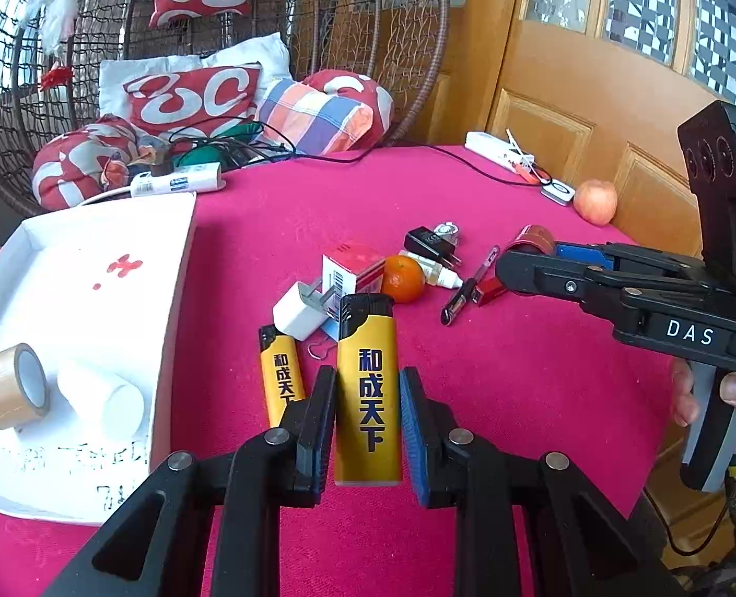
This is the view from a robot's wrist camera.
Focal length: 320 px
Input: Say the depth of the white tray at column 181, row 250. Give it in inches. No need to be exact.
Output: 8
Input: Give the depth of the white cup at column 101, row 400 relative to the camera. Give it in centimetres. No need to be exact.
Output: 12
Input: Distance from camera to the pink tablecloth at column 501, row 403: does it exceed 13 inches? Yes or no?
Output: no
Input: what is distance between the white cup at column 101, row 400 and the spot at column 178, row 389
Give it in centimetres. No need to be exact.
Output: 6
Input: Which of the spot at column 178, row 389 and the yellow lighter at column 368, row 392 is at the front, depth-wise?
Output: yellow lighter at column 368, row 392
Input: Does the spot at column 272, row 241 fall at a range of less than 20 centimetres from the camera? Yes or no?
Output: no
